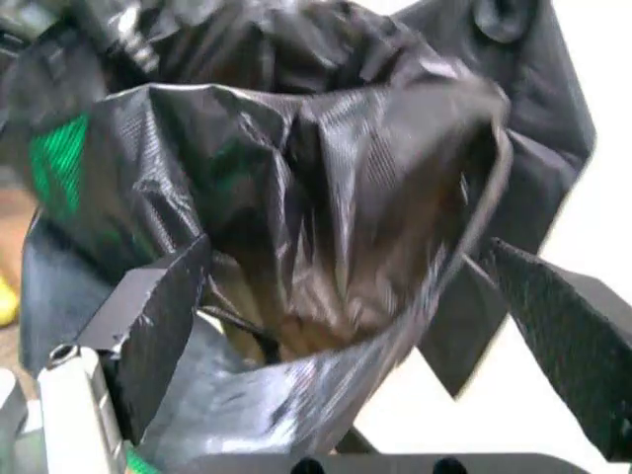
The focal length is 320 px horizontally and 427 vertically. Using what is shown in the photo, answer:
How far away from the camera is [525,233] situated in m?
0.33

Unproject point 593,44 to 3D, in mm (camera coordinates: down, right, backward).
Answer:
(-157, 303, -343)

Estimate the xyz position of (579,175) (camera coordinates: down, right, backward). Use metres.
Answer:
(-0.046, 0.256, -0.305)

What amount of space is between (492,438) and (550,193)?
26.7 cm

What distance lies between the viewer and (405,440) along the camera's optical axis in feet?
1.62

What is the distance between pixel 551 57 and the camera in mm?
321

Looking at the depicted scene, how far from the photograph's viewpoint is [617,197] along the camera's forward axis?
0.35 metres

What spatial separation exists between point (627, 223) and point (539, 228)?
0.11 metres

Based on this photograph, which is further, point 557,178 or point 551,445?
point 551,445

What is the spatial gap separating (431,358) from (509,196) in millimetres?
169

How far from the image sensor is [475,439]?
0.45m

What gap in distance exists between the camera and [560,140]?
0.31 metres

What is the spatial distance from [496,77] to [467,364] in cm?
24.4

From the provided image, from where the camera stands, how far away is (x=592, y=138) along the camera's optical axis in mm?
301

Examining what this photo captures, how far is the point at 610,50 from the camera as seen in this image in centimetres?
33.7

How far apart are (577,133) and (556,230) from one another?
102 mm

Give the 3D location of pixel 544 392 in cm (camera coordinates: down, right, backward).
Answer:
(14.5, 29.2, -40.0)

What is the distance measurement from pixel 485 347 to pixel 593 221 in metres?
0.16

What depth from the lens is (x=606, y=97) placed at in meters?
0.34
